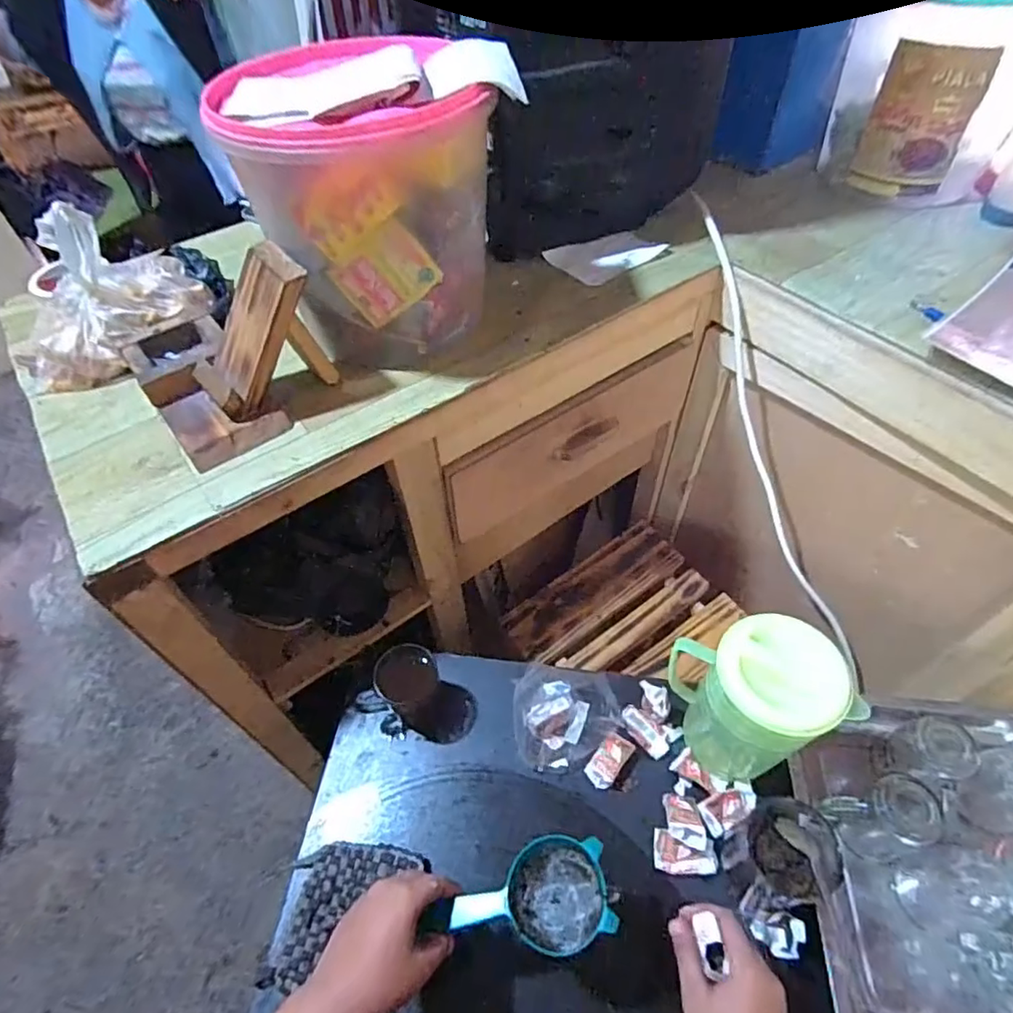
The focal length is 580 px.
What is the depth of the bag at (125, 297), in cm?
62.7
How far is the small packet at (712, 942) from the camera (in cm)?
46.0
